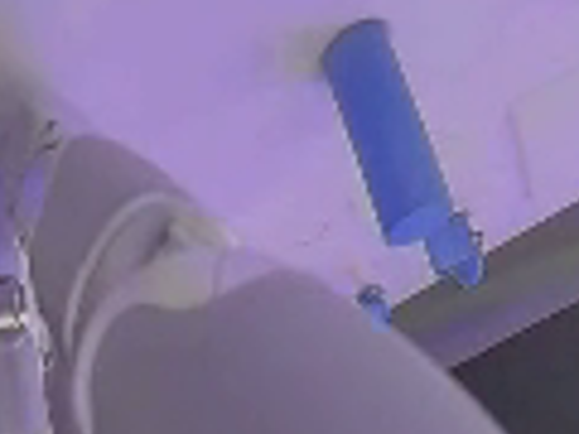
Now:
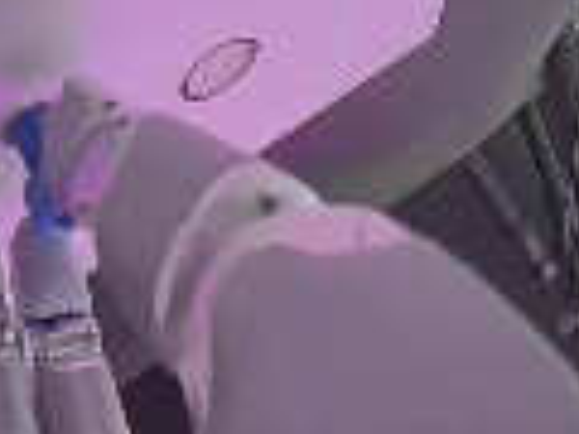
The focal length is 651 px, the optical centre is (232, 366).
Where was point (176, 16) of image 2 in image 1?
out of view
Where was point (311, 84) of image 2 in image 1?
out of view
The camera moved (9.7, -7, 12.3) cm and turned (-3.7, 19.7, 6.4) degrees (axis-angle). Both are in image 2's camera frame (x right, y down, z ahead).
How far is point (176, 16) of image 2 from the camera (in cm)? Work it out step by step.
In image 1: out of view, so can't triangulate
Depth by eye ≈ 12.8 cm
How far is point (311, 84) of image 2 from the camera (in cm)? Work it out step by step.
In image 1: out of view, so can't triangulate
Depth by eye ≈ 20.9 cm
